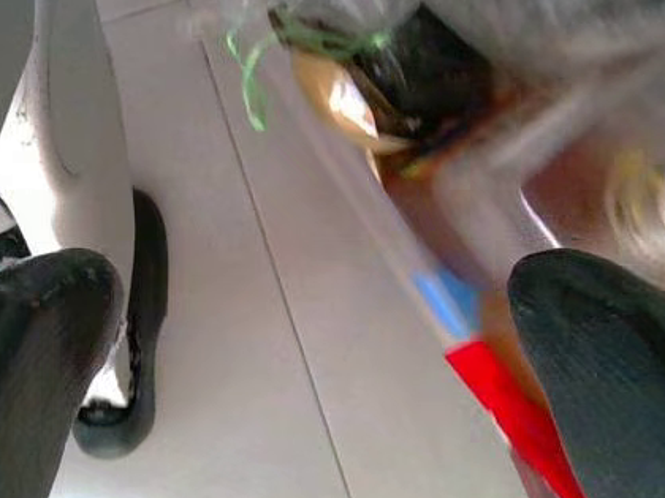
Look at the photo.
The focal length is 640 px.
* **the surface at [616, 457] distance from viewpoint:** 81 millimetres
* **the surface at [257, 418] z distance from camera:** 539 millimetres
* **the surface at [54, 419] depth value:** 79 millimetres
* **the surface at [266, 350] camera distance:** 543 millimetres
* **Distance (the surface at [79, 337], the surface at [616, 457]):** 70 millimetres
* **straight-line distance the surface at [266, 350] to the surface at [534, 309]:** 461 millimetres
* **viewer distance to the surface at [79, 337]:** 87 millimetres
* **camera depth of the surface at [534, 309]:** 97 millimetres
